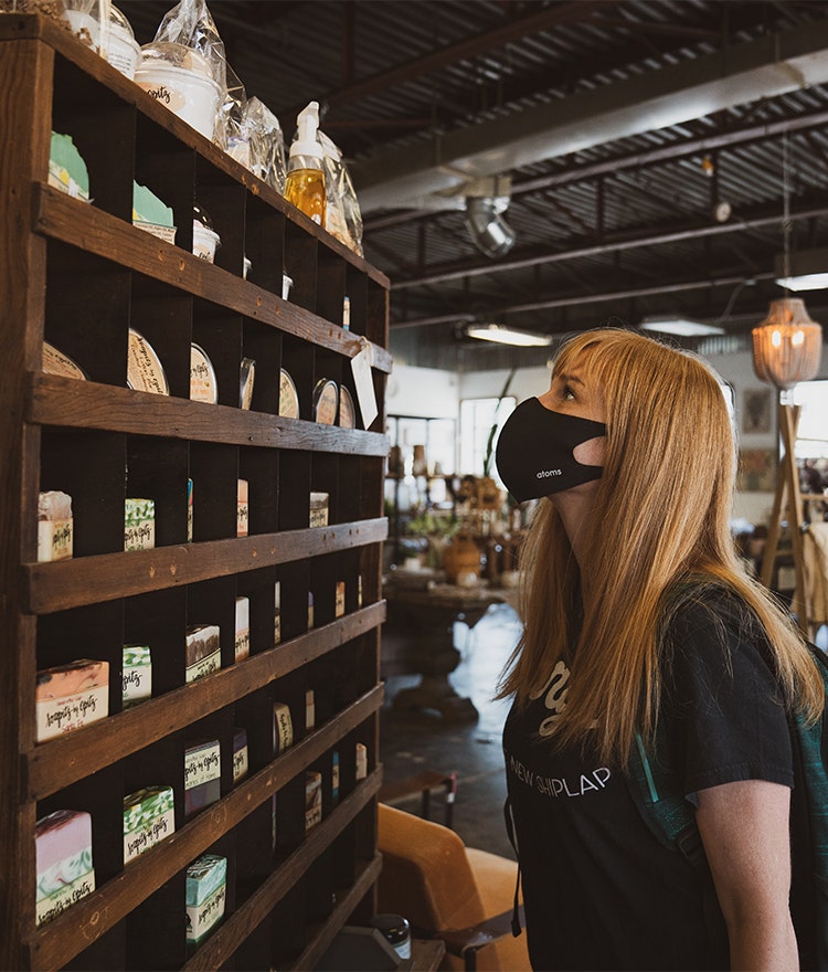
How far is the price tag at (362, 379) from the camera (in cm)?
185.6
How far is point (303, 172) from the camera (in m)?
1.681
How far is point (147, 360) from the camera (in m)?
1.123
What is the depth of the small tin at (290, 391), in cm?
155.4
